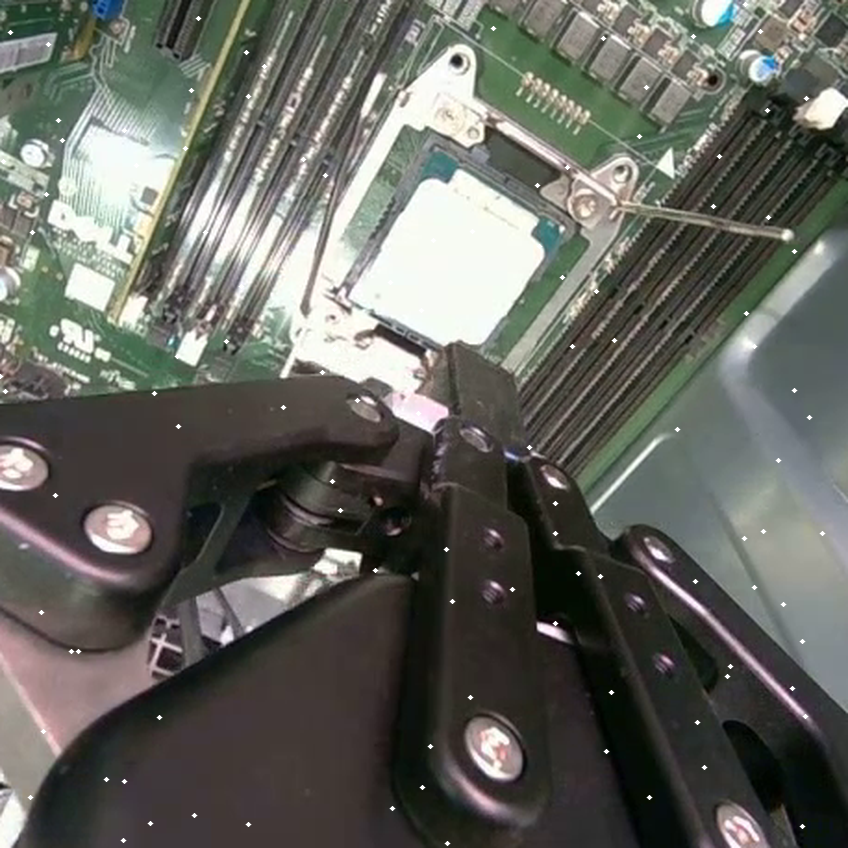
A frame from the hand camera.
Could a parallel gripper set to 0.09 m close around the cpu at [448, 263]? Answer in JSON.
{"result": true}
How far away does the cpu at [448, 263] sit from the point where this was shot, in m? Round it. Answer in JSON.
{"result_m": 0.22}
